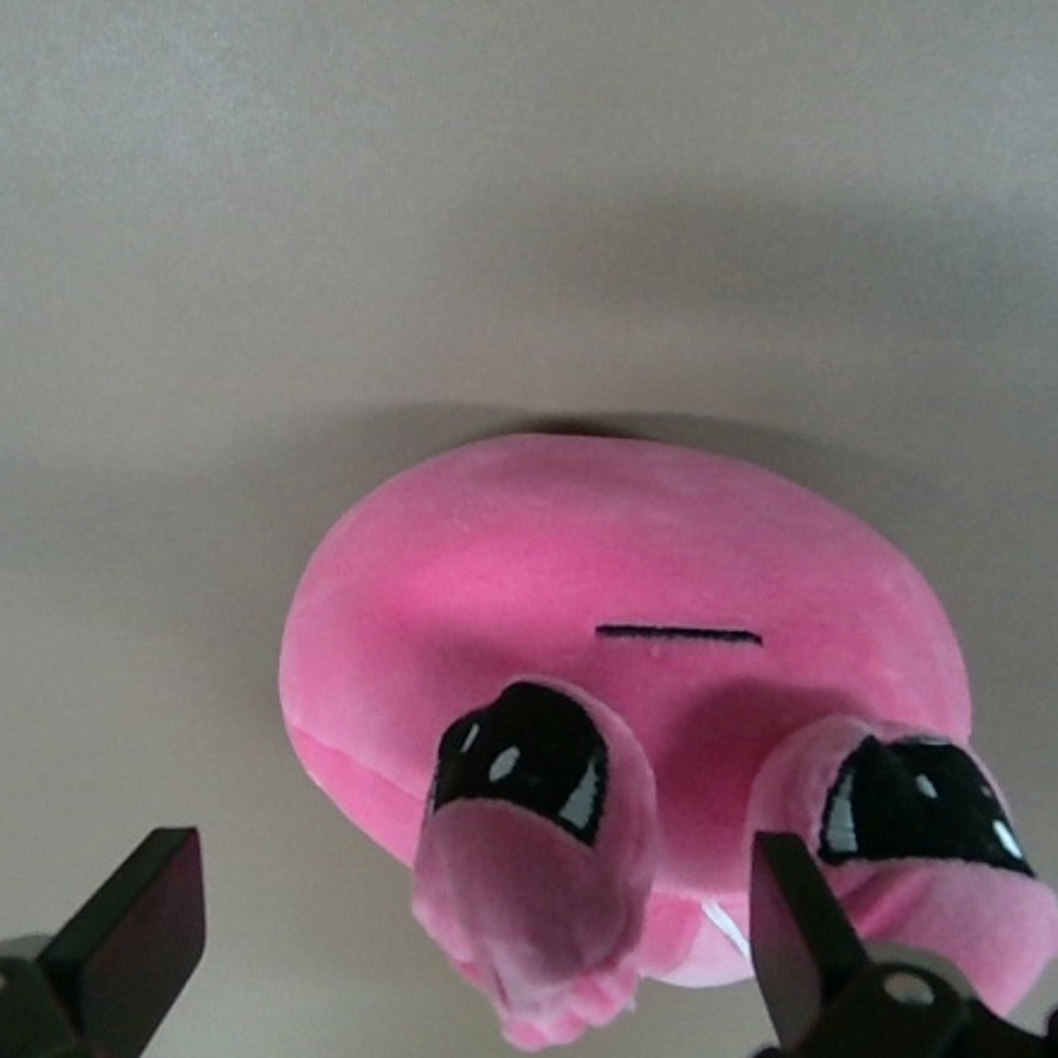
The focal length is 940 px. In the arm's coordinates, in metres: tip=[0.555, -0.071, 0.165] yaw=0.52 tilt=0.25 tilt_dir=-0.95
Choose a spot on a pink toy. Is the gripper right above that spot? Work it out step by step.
Pink toy: pixel (584, 661)
Going straight down, the gripper lands at: (479, 827)
Gap right in the image ≈ 0.024 m
Gap up in the image ≈ 0.007 m
Image right, in the arm's axes = (cos(yaw), sin(yaw)) = (cos(0.52), sin(0.52)) = (0.868, 0.497)
Image up, in the arm's axes = (-sin(yaw), cos(yaw)) = (-0.497, 0.868)
Move = gap right * image right + gap up * image up = 0.024 * (0.868, 0.497) + 0.007 * (-0.497, 0.868) = (0.017, 0.018) m
Target = tip + move = (0.555, -0.071) + (0.017, 0.018) = (0.572, -0.053) m
Length of the move = sqrt(0.017^2 + 0.018^2) = 0.025 m
Lined up (within 0.02 m)? 0.025 >= 0.02, so no
